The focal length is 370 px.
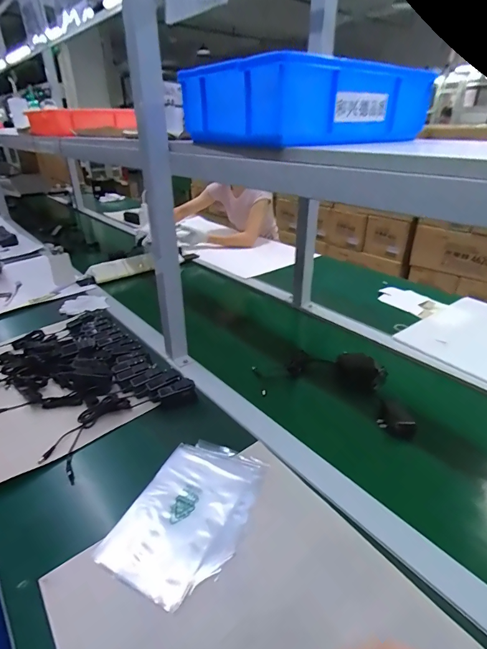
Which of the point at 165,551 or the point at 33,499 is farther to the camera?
the point at 33,499

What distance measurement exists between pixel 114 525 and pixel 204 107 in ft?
2.06

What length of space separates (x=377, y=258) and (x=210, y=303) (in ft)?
4.64

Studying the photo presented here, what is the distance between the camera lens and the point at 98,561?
465mm

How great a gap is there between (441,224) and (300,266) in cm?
154.7

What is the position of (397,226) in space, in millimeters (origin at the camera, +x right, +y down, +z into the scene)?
(997, -635, 2367)

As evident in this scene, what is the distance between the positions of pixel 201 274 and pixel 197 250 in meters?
0.11

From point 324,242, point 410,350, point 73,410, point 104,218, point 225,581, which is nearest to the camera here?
point 225,581

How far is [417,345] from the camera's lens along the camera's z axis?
913 millimetres

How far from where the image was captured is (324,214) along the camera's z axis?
2.72 m

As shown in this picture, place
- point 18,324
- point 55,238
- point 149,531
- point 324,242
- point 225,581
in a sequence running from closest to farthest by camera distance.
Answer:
1. point 225,581
2. point 149,531
3. point 18,324
4. point 55,238
5. point 324,242

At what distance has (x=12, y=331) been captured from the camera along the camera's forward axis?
1.12 m

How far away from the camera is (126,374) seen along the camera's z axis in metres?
0.76

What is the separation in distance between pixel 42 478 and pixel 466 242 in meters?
2.34

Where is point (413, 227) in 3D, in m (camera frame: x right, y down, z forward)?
(1.066, -0.608, 2.299)

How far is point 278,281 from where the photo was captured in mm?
1342

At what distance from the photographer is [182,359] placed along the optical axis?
0.86 meters

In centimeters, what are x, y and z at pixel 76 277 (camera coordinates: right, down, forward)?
(-57.6, -16.3, 126.6)

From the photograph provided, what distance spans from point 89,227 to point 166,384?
194.1 centimetres

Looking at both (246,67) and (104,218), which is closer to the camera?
(246,67)

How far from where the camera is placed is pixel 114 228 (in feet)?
7.19

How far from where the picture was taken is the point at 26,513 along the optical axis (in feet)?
1.75

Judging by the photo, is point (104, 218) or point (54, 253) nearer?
point (54, 253)
